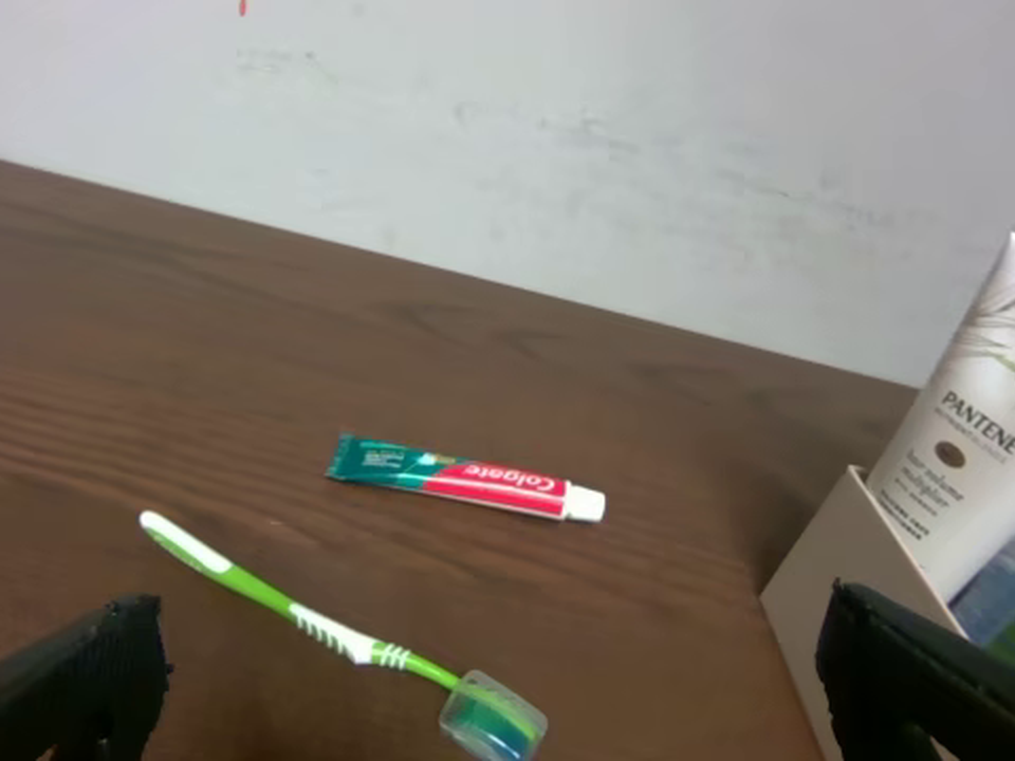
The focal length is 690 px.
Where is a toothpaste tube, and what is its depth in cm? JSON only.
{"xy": [396, 466], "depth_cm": 36.3}
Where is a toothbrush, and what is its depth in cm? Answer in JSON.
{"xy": [495, 721], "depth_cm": 25.2}
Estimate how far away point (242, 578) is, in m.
0.29
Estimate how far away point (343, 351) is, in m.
0.47
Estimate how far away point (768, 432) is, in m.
0.51
